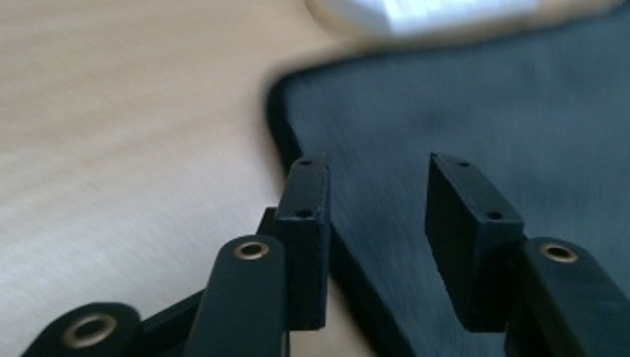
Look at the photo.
nearer the camera, the spot at pixel [367, 55] or the spot at pixel [205, 183]:
the spot at pixel [205, 183]
nearer the camera, the spot at pixel [576, 23] or the spot at pixel [290, 139]:
the spot at pixel [290, 139]
nearer the camera, the spot at pixel [574, 117] or the spot at pixel [38, 260]:
the spot at pixel [38, 260]
the spot at pixel [17, 288] z distance from camera:
12 centimeters
range the spot at pixel [574, 117] to the spot at pixel [17, 288]:
25 centimeters
